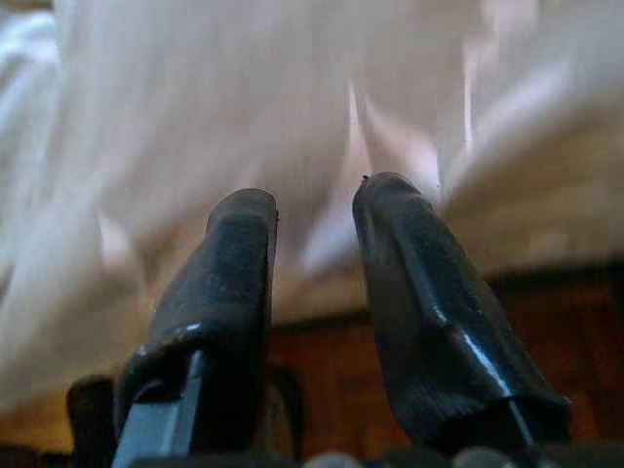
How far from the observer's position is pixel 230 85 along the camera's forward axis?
0.388 ft

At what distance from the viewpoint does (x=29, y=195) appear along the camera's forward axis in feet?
0.49

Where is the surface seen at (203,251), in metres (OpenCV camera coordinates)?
(-0.019, 0.004, 0.068)

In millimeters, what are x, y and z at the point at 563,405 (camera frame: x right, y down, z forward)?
(40, 28, 62)

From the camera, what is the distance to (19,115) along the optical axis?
158mm

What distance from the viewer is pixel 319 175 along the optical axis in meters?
0.11

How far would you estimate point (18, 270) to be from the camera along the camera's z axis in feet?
0.46

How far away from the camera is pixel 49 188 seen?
14.6 centimetres

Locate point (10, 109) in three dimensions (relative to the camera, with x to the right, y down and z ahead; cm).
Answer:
(-12.3, -4.8, 16.0)

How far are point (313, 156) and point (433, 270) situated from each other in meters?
0.06

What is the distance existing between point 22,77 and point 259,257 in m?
0.16

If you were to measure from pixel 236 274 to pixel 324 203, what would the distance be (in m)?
0.06

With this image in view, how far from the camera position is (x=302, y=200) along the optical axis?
0.374 feet

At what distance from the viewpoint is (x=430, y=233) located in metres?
0.07

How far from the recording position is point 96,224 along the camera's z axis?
0.433 ft
